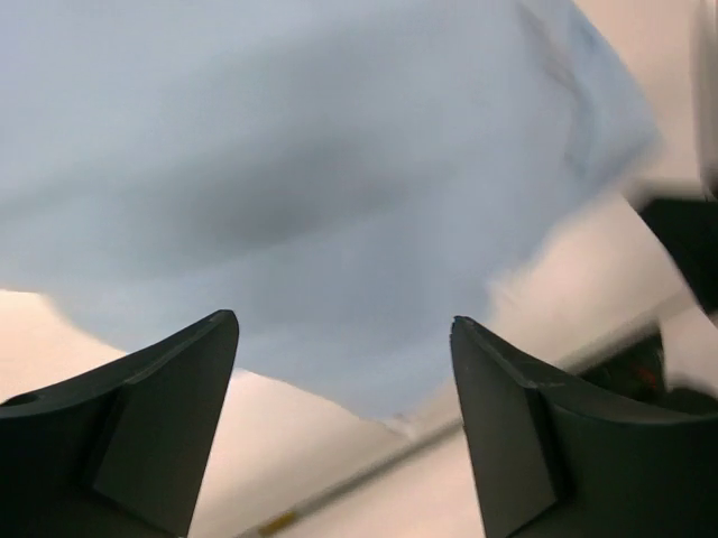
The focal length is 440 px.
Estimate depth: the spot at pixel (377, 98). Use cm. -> Somewhere near 38 centimetres.
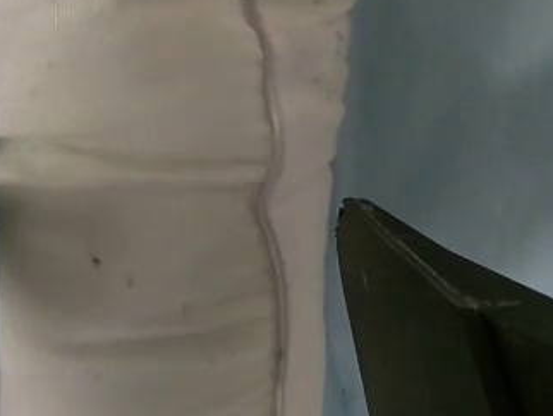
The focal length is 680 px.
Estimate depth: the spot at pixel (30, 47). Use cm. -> Somewhere near 13 centimetres.
